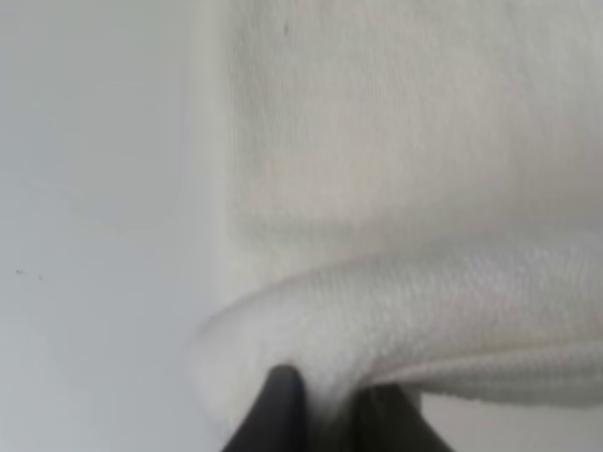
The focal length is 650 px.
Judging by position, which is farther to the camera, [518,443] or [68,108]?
[68,108]

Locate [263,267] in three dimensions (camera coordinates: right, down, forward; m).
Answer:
(-0.015, 0.017, 0.259)

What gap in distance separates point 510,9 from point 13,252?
230 millimetres

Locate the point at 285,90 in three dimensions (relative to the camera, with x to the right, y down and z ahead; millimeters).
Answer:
(-7, -57, 276)

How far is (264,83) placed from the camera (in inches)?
10.92

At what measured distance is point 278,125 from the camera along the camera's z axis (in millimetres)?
273

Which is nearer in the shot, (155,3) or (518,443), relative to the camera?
(518,443)

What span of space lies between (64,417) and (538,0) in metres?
0.255

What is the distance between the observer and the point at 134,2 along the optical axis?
0.294 meters

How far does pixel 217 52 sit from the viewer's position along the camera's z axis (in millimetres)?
282

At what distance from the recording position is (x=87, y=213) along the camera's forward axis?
0.278 metres

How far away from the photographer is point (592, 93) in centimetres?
26.3

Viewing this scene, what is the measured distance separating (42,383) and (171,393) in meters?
0.053

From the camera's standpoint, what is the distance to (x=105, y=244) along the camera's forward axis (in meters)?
0.275

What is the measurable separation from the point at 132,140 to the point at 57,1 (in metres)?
0.075

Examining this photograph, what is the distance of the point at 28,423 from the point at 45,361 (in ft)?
0.082

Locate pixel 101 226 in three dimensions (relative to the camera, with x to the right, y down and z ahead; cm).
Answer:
(-8.5, 0.0, 27.7)

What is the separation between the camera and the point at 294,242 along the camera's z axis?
10.18 inches

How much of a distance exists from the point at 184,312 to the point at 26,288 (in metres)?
0.067

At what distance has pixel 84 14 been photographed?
29.5 cm
